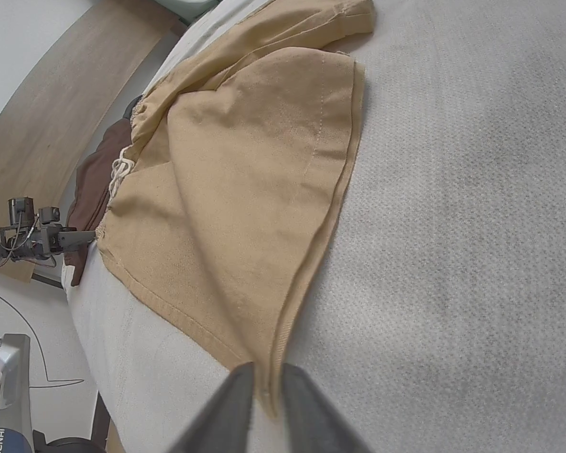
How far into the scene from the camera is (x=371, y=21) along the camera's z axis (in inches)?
5.87

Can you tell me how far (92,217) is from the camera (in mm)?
439

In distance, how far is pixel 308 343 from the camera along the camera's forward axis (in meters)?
0.099

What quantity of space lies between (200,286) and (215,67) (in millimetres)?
210

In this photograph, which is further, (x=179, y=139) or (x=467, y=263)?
(x=179, y=139)

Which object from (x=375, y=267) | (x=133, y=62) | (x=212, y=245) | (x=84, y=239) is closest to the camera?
(x=375, y=267)

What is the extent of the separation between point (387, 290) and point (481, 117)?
86mm

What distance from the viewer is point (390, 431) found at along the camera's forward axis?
0.218ft

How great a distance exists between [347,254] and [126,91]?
127.6 cm

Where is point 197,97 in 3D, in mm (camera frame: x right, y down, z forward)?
(-81, -126, 217)

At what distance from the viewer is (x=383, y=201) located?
0.349 ft

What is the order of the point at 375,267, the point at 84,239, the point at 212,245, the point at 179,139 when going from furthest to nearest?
the point at 84,239 > the point at 179,139 > the point at 212,245 > the point at 375,267

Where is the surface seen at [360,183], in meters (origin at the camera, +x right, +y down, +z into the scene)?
(0.037, -0.021, 0.117)

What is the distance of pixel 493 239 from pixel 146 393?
23.5cm

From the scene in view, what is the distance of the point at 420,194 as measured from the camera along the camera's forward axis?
0.096 metres

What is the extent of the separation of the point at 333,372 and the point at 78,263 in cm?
58.5

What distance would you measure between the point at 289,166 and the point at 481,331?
0.114 meters

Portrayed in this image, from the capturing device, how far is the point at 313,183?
120mm

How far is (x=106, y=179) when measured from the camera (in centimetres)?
45.5

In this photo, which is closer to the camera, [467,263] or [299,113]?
[467,263]

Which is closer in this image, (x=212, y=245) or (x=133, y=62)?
(x=212, y=245)

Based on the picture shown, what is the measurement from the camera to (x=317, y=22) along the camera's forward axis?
16.7 cm

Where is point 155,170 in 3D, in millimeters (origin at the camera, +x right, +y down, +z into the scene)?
(-153, -69, 274)
